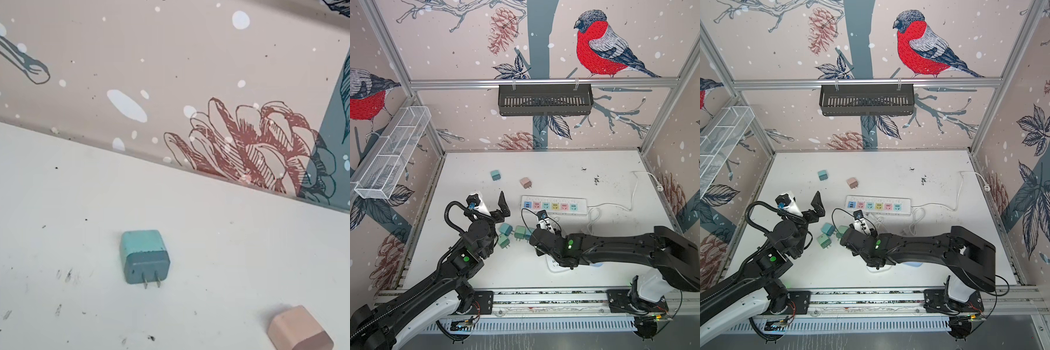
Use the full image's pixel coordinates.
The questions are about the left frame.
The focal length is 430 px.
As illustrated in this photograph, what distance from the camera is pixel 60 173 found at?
0.549 m

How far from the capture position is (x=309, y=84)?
1.882ft

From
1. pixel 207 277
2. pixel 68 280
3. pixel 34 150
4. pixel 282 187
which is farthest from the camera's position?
pixel 282 187

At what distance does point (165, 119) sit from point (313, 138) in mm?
218

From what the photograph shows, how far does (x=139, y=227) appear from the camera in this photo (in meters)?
0.502

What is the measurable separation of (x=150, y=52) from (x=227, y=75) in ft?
0.360

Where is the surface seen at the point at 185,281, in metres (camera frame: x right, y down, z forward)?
(0.013, 0.099, 0.451)

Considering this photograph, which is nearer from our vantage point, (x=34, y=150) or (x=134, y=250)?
(x=134, y=250)

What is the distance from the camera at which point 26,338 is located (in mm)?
375

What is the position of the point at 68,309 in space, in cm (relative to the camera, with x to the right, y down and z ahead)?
(-9.0, 10.8, 40.3)

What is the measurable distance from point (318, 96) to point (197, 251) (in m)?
0.270

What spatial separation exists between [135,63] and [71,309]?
0.319 m

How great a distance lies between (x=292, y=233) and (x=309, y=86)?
19.3 centimetres

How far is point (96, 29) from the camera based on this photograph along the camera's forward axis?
57.8cm

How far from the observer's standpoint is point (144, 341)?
390 mm

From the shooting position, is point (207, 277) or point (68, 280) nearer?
point (68, 280)

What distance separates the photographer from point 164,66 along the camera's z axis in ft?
1.935

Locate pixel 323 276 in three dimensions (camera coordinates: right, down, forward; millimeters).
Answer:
(176, 108, 495)

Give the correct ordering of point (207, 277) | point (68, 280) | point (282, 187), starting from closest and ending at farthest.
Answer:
point (68, 280)
point (207, 277)
point (282, 187)

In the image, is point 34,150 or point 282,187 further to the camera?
point 282,187

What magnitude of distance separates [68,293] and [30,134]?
0.260 metres

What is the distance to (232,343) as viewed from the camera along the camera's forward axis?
40.3cm

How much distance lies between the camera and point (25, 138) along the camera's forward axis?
59.3cm
